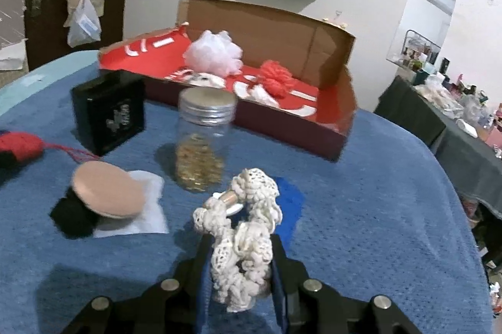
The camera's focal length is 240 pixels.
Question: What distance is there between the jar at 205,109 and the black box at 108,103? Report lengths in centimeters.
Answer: 10.5 cm.

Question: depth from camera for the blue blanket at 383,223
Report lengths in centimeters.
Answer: 20.3 cm.

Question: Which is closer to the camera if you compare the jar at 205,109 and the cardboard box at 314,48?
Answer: The jar.

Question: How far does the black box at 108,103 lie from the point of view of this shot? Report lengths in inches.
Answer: 7.2 in.

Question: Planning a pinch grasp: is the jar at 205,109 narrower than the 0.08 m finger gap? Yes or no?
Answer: Yes.

